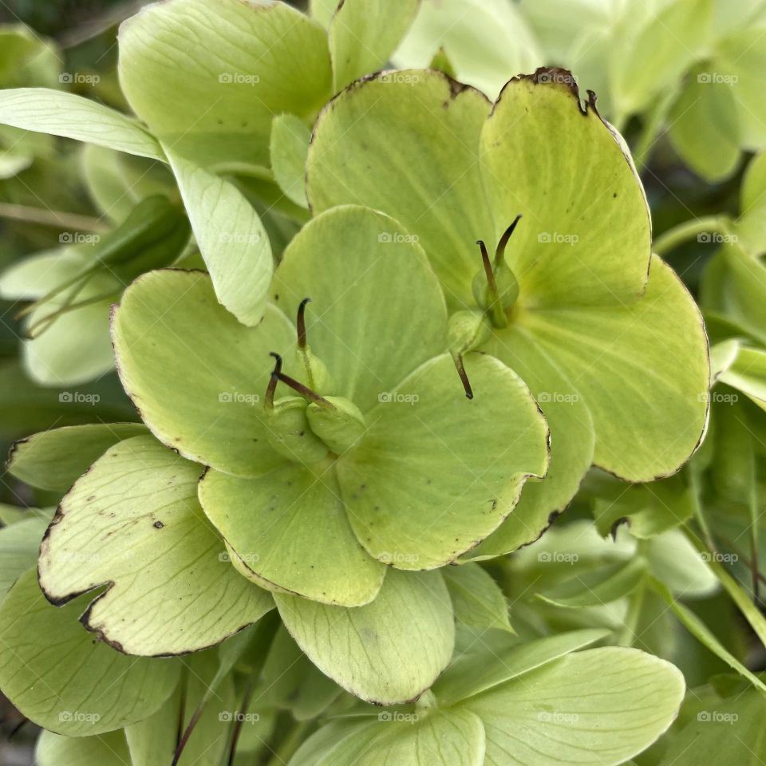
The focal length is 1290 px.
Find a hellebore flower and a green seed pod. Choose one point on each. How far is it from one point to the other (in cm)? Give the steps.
Hellebore flower: pixel (542, 269), depth ≈ 16.9 cm
Green seed pod: pixel (293, 431), depth ≈ 15.9 cm
Offset in the image plane ≈ 3.8 cm
Depth offset = 16.9 - 15.9 = 1.0 cm
Total distance = √(offset in the image plane² + depth offset²) = √(3.8² + 1.0²) = 3.9 cm
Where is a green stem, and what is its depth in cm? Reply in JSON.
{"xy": [691, 232], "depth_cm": 19.9}
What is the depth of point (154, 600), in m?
0.15
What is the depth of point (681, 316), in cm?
15.7
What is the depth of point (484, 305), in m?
0.17
